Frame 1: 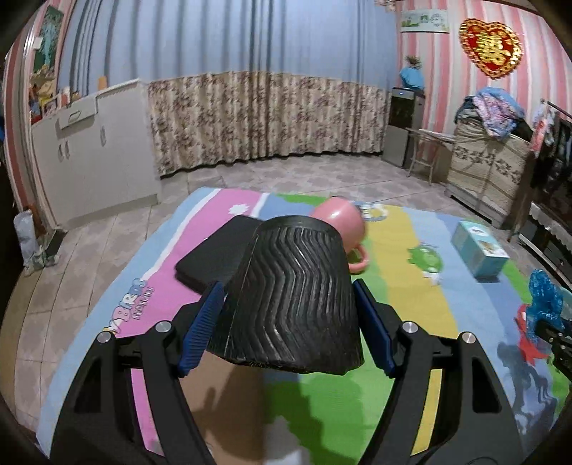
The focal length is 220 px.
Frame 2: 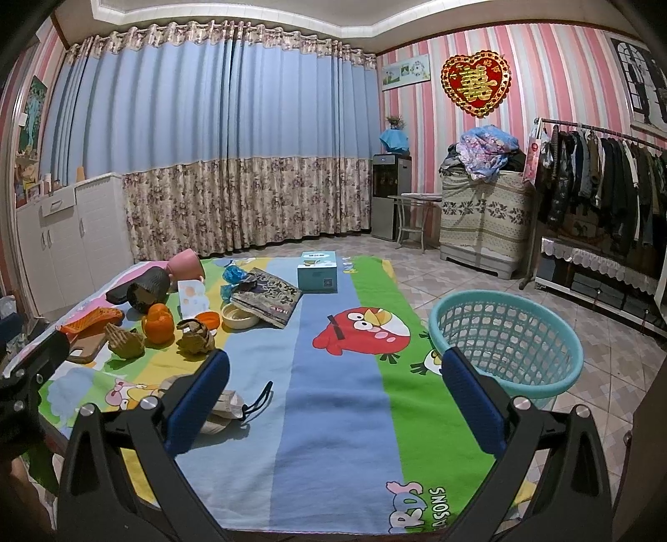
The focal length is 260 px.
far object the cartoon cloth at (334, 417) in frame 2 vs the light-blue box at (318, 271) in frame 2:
The light-blue box
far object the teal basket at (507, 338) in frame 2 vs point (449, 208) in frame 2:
Point (449, 208) in frame 2
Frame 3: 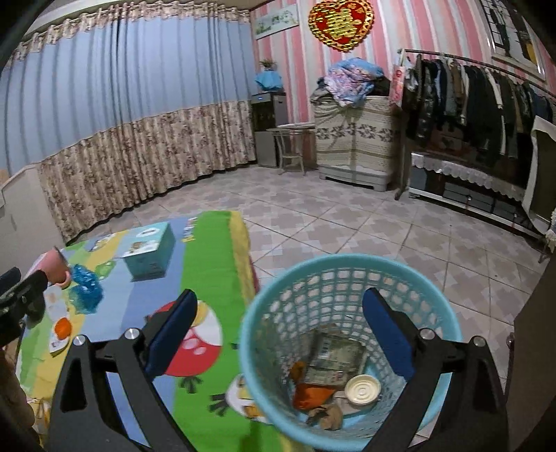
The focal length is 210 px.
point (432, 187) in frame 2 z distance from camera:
2.66 m
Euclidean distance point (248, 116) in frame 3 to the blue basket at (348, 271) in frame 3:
2.95 m
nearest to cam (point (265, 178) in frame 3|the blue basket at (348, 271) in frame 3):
The blue basket at (348, 271) in frame 3
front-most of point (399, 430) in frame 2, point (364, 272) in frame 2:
Point (399, 430) in frame 2
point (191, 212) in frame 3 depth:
1.74 m
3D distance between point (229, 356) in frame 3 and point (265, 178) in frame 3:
2.26 m
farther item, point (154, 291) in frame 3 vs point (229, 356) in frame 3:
Point (154, 291) in frame 3
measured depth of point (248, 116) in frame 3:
2.70 m
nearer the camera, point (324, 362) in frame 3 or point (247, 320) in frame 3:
Point (247, 320) in frame 3
